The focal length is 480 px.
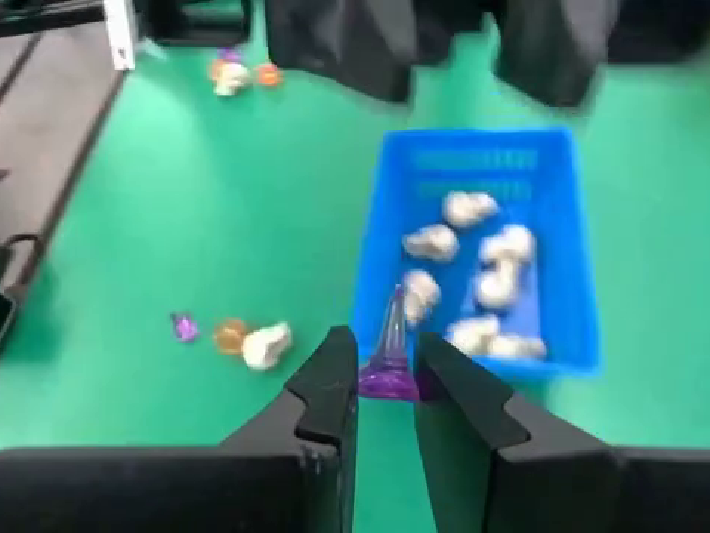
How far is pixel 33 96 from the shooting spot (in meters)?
2.14

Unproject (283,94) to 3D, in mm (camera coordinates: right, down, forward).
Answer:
(-67, -161, 443)

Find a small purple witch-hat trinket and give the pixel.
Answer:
(389, 363)

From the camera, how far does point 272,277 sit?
1.100 ft

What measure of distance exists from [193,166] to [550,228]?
0.29m

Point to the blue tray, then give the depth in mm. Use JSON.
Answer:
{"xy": [558, 253], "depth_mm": 266}

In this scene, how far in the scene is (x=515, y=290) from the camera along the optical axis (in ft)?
0.92

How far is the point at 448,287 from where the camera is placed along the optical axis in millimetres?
302

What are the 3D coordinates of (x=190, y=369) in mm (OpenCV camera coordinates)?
(-108, 67, 308)

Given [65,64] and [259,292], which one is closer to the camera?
[259,292]

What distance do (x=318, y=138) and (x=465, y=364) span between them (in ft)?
1.13

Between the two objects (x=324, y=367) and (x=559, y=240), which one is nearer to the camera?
(x=324, y=367)

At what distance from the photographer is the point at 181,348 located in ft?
1.04

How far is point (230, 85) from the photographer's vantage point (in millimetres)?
444

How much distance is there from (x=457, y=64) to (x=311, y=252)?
0.722 feet

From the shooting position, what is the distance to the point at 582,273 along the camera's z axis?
0.24 meters

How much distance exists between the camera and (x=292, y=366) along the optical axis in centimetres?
29.7

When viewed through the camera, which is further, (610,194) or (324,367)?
(610,194)

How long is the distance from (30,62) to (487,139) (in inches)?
111.60
